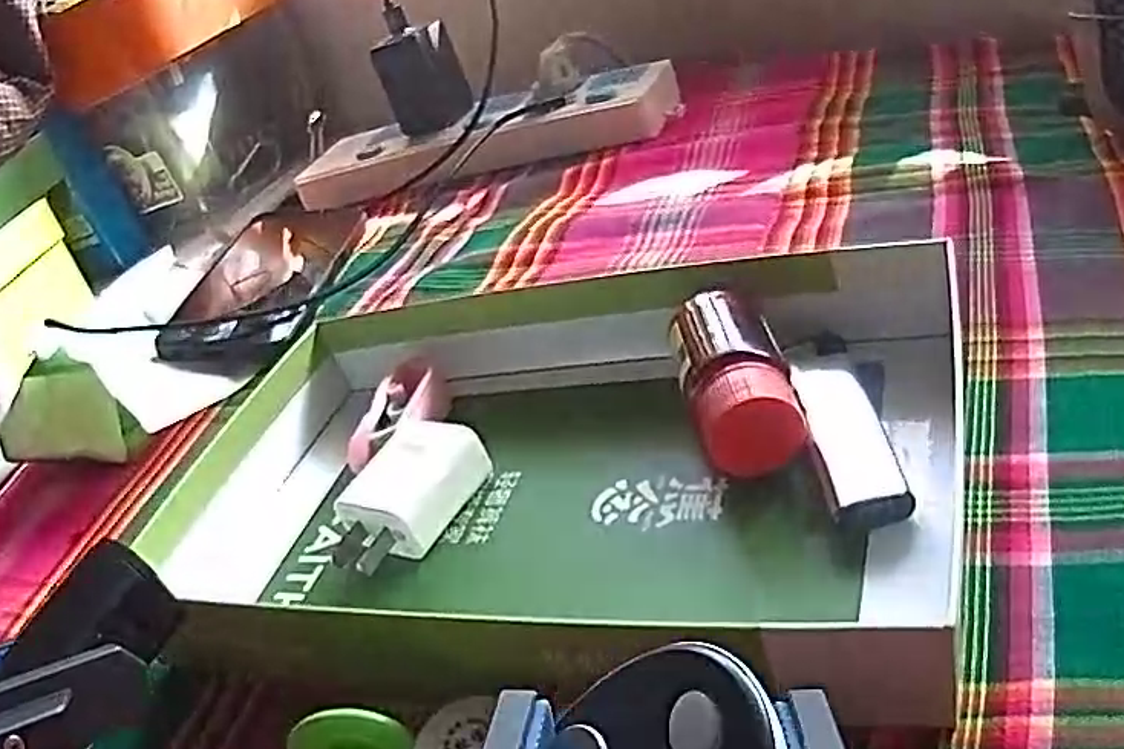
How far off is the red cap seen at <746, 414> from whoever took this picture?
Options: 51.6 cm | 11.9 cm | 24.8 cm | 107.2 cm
24.8 cm
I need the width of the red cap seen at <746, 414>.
2.8 cm
